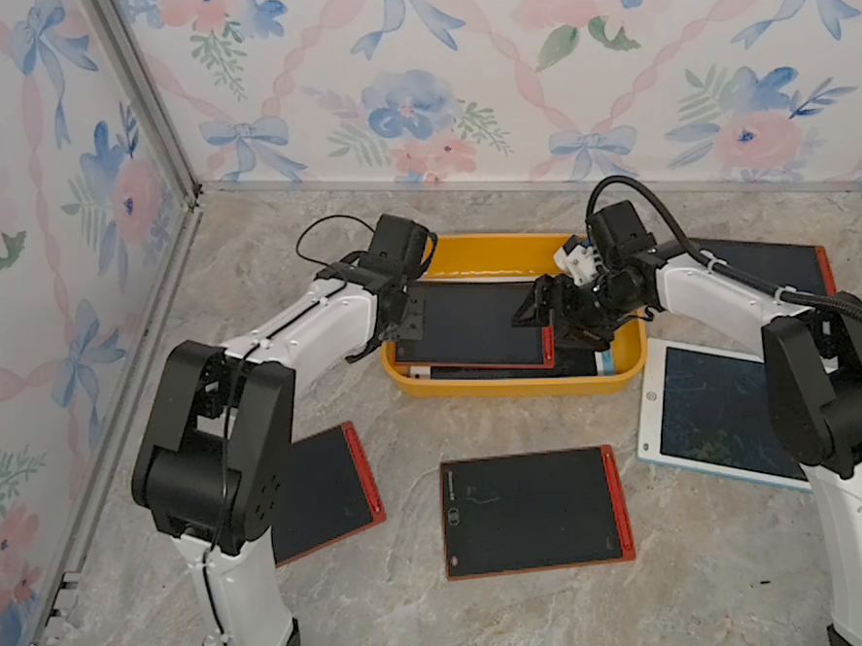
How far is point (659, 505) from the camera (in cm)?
89.2
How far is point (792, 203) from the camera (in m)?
1.214
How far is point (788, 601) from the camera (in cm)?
82.4
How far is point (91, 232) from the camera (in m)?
0.988
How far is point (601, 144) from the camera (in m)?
1.202
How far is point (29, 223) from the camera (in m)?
0.851
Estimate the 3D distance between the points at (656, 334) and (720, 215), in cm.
27.7
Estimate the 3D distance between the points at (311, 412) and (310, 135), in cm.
46.8
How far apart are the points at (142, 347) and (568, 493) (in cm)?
66.7
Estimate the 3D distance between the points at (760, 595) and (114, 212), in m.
0.990
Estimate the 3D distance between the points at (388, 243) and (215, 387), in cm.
28.0
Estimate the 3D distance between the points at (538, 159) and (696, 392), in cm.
46.8
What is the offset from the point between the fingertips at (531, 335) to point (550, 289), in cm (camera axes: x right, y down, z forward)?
2.2, -6.7, -6.1
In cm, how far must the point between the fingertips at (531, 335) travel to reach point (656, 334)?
18.8
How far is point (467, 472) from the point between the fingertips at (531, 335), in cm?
20.4
